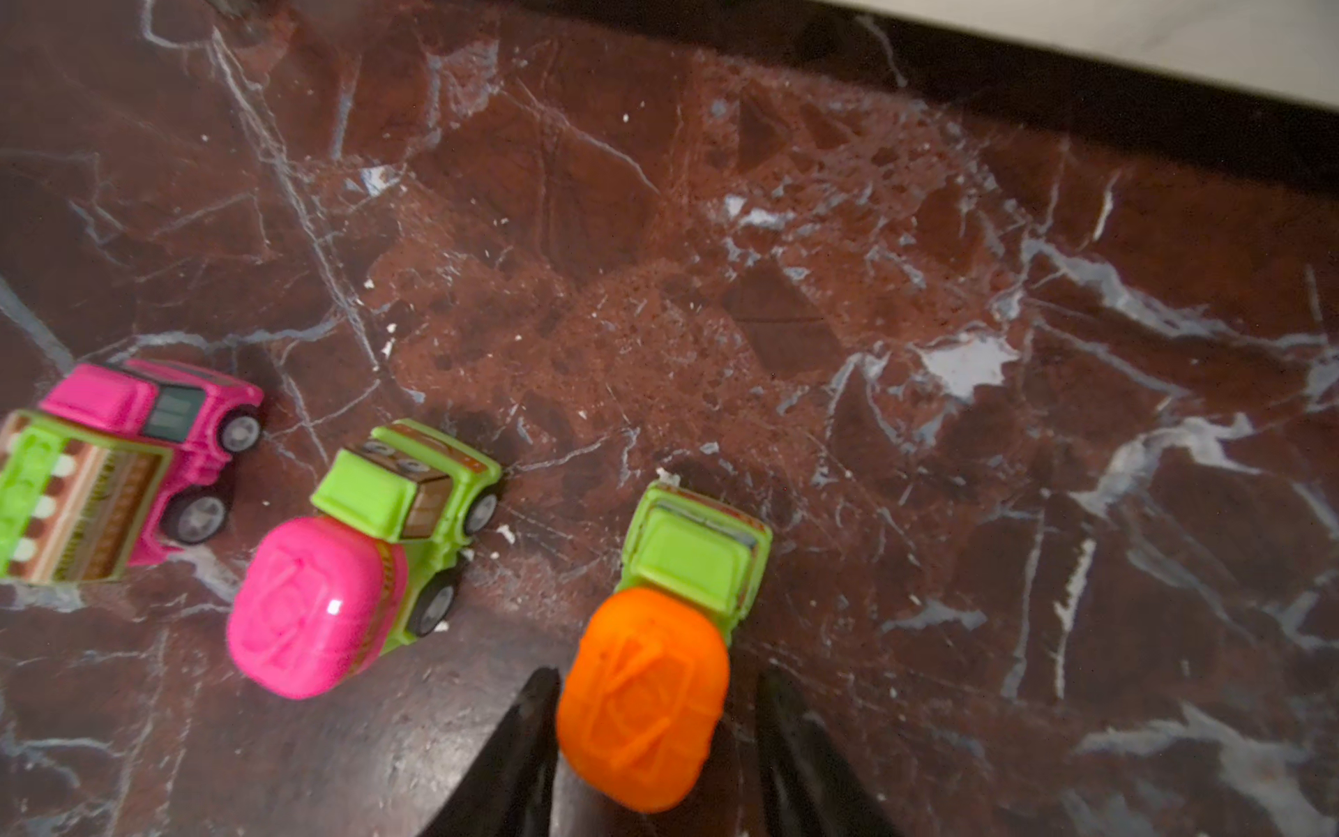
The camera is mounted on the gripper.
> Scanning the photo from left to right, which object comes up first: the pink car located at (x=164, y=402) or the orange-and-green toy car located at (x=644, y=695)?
the pink car
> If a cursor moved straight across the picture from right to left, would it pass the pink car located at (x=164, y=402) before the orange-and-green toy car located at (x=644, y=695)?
no
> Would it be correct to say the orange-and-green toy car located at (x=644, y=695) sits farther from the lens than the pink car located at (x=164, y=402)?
no
